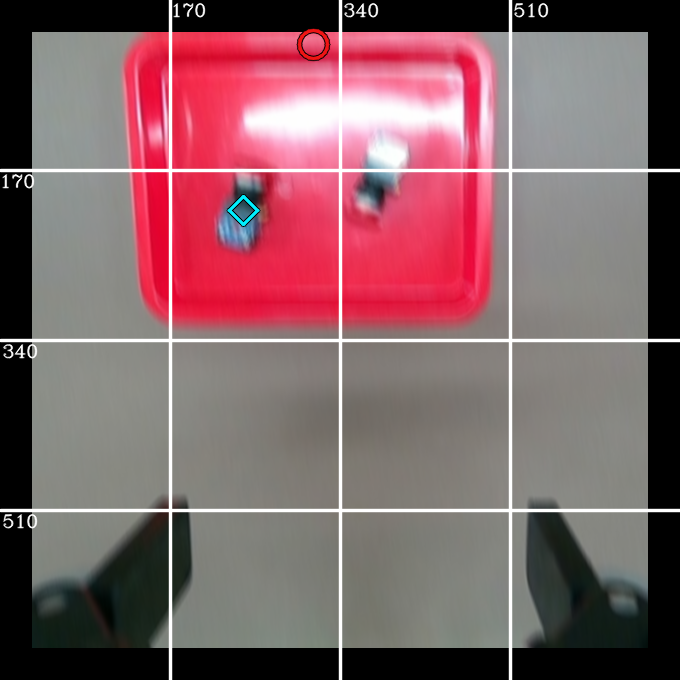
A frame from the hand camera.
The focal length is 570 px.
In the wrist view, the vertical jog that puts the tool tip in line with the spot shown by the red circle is 25.6 centimetres up.
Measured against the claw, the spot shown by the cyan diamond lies left.
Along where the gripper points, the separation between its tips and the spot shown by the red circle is 36.0 centimetres.
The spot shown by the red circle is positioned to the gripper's left.
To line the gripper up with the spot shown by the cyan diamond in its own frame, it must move 11.3 centimetres up.
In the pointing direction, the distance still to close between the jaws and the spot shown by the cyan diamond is 37.1 centimetres.
